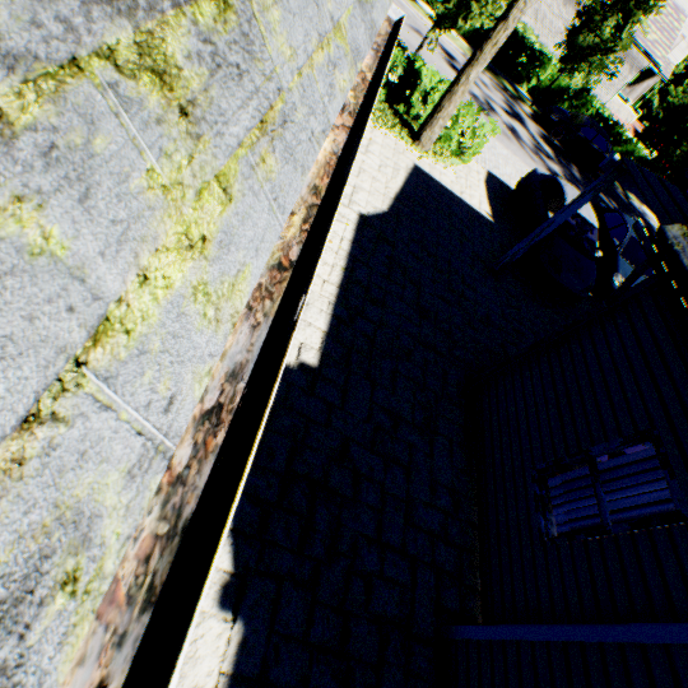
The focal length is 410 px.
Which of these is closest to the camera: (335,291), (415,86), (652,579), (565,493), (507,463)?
(652,579)

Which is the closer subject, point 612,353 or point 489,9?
point 612,353

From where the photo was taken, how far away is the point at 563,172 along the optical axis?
21.1 meters

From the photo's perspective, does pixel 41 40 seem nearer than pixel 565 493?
Yes

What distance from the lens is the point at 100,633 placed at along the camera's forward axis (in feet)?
2.54

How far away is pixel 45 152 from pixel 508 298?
1080cm

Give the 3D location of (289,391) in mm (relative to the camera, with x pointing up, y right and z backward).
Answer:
(-645, -730, -5350)

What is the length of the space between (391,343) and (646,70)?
51903 millimetres

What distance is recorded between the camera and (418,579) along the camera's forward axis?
16.2 ft

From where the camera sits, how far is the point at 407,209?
32.6 ft

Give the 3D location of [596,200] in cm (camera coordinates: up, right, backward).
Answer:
(718, 1272, -2175)

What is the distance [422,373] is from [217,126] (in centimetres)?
626

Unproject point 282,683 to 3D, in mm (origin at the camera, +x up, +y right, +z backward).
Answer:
(-3137, -574, -3601)

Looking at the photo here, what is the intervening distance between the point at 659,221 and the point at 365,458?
5996 millimetres

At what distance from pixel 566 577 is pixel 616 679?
1.34 m

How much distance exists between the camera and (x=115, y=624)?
0.79 m

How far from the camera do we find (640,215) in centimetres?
2616

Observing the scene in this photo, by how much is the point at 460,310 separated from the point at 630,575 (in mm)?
5627

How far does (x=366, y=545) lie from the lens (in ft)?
15.7

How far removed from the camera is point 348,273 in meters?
7.39

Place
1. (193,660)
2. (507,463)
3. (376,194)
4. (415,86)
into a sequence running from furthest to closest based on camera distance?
(415,86) > (376,194) > (507,463) > (193,660)

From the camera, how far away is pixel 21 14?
25.2 inches

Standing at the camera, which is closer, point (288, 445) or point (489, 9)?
point (288, 445)
